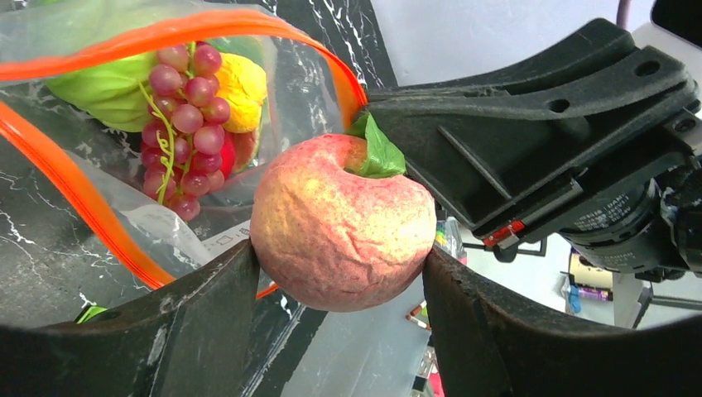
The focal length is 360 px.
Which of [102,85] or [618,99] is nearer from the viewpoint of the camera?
[618,99]

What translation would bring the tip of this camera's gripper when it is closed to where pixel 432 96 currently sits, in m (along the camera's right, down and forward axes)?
(0.039, -0.063, 0.001)

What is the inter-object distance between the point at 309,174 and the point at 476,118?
7.8cm

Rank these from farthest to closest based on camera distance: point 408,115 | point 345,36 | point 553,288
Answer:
point 553,288 > point 345,36 > point 408,115

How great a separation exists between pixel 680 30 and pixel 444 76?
1.828 feet

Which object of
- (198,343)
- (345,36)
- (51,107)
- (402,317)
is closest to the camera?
(198,343)

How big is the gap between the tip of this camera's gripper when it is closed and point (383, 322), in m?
0.568

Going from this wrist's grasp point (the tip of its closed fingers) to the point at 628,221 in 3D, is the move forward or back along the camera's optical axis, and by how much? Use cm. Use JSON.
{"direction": "forward", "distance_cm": 3.0}

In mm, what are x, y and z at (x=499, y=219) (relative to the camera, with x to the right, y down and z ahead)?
(73, 8, 168)

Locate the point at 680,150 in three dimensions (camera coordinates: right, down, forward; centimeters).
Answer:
(12.9, -2.0, 13.5)

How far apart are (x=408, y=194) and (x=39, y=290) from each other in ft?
0.920

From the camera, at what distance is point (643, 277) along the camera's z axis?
0.230 meters

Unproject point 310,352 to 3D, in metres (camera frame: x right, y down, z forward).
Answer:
(-0.047, 0.210, 0.496)

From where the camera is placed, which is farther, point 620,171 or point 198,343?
point 620,171

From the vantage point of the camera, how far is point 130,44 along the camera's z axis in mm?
115

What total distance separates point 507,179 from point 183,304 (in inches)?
5.69

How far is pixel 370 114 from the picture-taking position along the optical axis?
13.9 centimetres

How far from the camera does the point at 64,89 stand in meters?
0.216

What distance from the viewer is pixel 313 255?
11.2 centimetres

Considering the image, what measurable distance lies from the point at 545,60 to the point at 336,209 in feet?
0.407

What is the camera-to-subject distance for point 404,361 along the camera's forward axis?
2.462 ft

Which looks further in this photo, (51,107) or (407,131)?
(51,107)

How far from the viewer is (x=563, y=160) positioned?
151 mm

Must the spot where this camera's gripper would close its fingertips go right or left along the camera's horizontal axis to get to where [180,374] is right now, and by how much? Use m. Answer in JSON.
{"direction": "left", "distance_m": 0.032}

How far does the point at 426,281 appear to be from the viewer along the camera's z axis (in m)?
0.126

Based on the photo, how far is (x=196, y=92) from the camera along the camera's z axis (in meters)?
0.222
